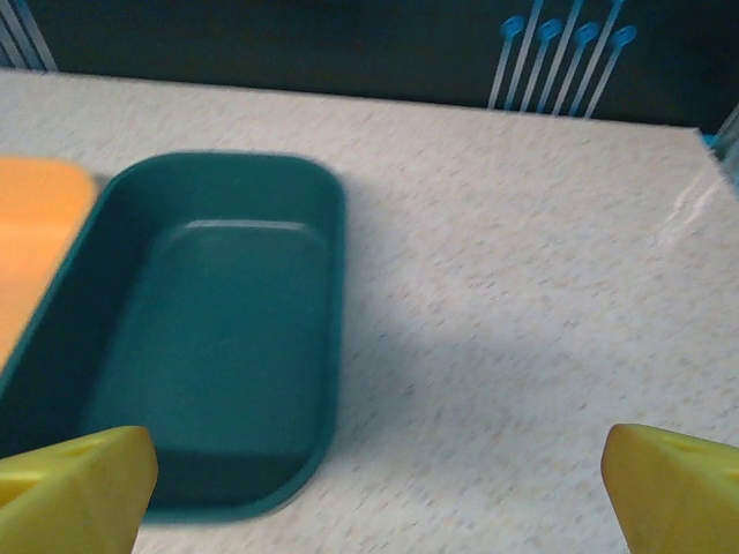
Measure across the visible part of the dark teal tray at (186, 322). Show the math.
Physical size ≈ 16.2 cm
Edges: (26, 330), (339, 342)
Size in the image = √((339 - 26)² + (342 - 330)²) = 313 px
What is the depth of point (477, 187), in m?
0.420
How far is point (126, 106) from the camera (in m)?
0.475
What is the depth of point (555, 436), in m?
0.277
